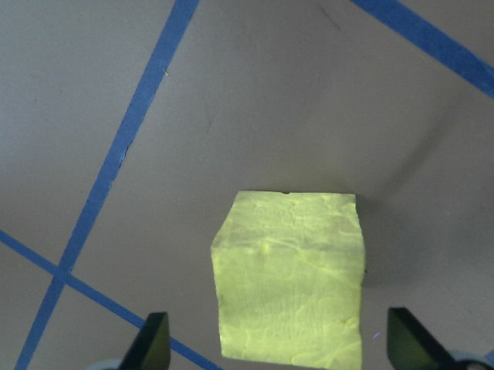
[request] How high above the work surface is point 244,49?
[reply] 0.000 m
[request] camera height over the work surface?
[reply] 0.177 m
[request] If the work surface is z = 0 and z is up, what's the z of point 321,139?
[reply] 0.000 m
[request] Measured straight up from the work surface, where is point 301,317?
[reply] 0.063 m
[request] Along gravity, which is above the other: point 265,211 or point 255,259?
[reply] Point 255,259
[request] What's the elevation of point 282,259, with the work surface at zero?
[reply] 0.061 m
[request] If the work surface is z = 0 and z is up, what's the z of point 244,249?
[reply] 0.060 m
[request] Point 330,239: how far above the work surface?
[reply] 0.051 m
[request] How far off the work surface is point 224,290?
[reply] 0.063 m
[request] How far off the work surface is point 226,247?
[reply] 0.060 m
